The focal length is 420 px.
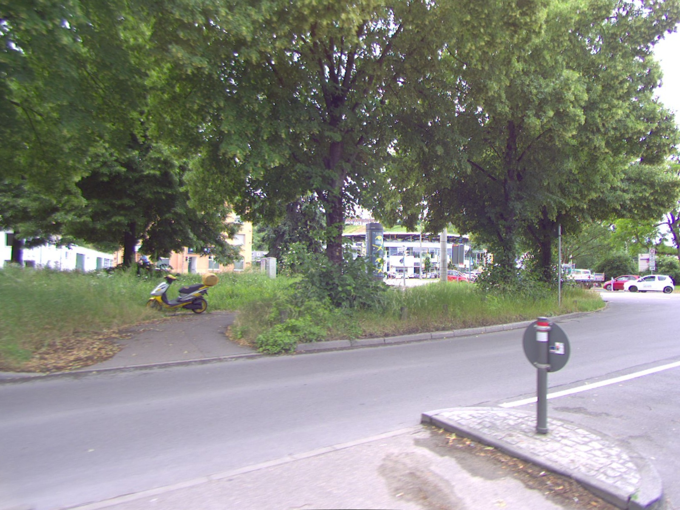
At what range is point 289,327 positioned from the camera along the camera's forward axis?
27.6ft

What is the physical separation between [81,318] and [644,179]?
22986mm

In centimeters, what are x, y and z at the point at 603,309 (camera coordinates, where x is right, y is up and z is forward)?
(953, -190, 1481)

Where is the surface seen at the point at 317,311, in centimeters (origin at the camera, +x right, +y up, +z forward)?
(-48, -117, 901)

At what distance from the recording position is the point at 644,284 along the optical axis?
3379 centimetres

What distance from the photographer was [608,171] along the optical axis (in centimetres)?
1693

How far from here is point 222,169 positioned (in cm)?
1235

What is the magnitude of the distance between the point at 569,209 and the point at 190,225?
60.8ft

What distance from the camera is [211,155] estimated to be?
1051cm

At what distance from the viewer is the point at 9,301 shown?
7026 mm

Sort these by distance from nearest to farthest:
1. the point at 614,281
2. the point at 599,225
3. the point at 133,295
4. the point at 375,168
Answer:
the point at 375,168 → the point at 133,295 → the point at 614,281 → the point at 599,225

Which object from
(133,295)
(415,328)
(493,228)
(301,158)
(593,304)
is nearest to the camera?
(415,328)

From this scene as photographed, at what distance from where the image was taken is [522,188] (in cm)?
1532

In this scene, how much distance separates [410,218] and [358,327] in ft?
34.6

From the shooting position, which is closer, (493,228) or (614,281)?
(493,228)

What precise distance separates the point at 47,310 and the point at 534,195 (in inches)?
574

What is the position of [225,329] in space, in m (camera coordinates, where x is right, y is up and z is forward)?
(-2.54, -1.60, 9.42)

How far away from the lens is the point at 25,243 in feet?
60.9

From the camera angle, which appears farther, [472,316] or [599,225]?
[599,225]

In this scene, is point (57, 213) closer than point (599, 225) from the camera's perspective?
Yes

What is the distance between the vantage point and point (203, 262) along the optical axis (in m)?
60.4

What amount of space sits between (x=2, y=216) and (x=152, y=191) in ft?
28.6

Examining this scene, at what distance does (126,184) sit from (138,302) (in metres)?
7.32
